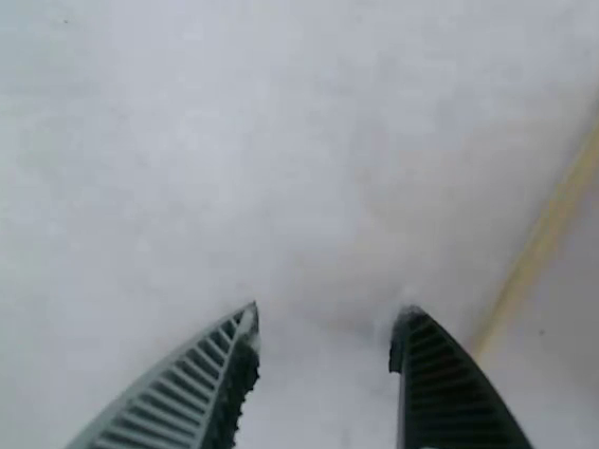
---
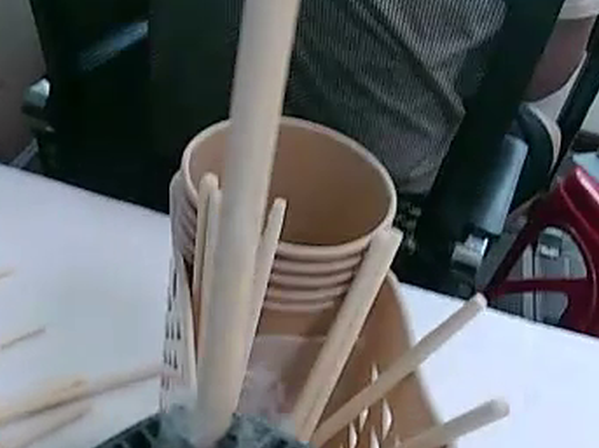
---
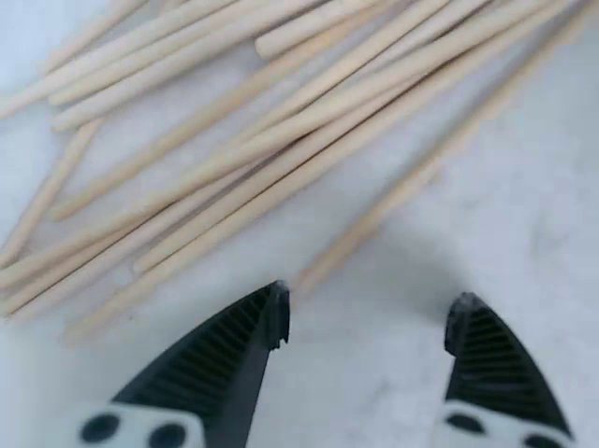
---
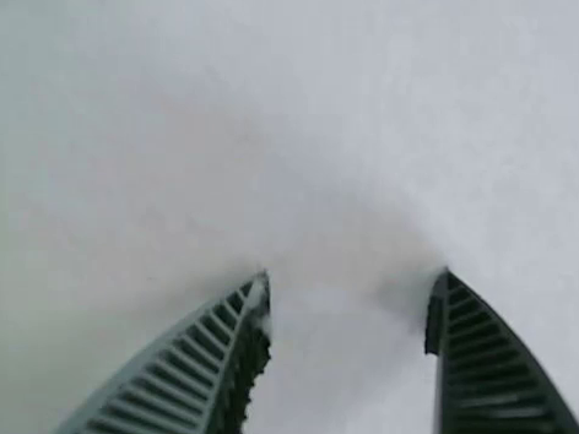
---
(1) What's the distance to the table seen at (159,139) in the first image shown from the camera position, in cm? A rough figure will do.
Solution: 13 cm
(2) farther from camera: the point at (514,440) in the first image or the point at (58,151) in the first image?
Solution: the point at (58,151) in the first image
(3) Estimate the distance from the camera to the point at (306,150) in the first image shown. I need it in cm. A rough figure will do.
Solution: 13 cm
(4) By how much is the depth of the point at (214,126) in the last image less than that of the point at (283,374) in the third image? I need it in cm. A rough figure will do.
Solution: 4 cm
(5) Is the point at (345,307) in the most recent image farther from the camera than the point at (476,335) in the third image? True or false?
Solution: true
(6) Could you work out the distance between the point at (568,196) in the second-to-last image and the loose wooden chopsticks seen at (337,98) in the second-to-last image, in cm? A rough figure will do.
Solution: 8 cm
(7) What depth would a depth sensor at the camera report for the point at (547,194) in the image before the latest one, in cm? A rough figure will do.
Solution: 14 cm
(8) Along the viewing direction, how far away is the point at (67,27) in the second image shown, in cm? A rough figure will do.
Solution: 73 cm
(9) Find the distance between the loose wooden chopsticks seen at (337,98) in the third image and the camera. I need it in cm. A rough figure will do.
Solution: 14 cm
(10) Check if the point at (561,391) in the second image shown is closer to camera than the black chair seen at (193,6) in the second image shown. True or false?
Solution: true
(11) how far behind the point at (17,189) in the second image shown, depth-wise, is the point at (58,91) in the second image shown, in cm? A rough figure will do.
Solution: 23 cm
